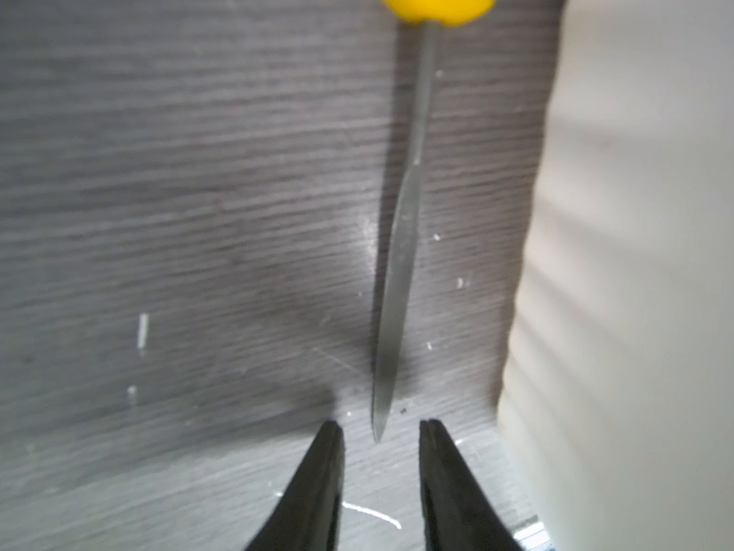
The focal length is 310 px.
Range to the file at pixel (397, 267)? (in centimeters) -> 7.7 centimetres.
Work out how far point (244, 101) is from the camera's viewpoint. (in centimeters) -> 5.2 centimetres.
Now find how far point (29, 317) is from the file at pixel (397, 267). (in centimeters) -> 7.4 centimetres.
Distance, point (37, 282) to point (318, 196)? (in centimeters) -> 5.2 centimetres.
